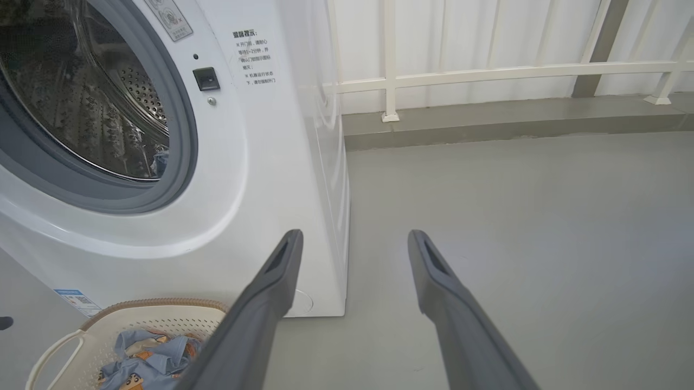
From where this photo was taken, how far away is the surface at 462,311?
70 millimeters
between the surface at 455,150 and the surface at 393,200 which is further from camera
The surface at 455,150
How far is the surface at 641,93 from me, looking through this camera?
1100 millimeters
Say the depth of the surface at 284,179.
329 millimeters
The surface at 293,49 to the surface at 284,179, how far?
145 millimeters
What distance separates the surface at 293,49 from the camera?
257 millimeters
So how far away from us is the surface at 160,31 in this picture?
249 millimeters
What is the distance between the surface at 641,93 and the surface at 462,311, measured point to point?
1698 millimeters
